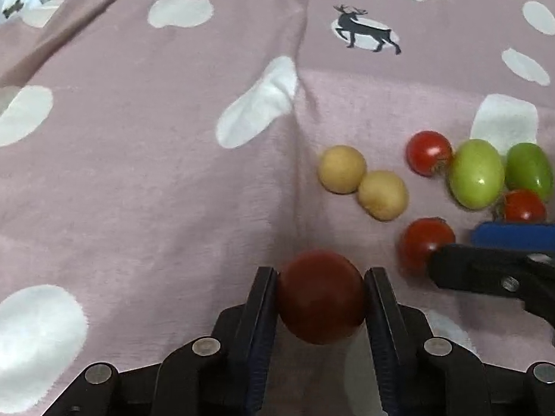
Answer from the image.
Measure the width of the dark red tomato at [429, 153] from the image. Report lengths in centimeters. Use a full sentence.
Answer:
The width of the dark red tomato at [429, 153] is 2.9 cm.
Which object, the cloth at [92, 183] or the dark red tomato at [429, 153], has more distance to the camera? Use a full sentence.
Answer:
Comparing how far the cloth at [92, 183] and the dark red tomato at [429, 153] are from the camera, the farther is the dark red tomato.
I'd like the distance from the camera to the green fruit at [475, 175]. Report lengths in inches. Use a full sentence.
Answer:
Looking through the camera, the green fruit at [475, 175] is about 7.8 in away.
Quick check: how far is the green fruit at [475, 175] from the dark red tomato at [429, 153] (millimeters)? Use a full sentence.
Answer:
The estimated distance from the dark red tomato at [429, 153] to the green fruit at [475, 175] is 31 mm.
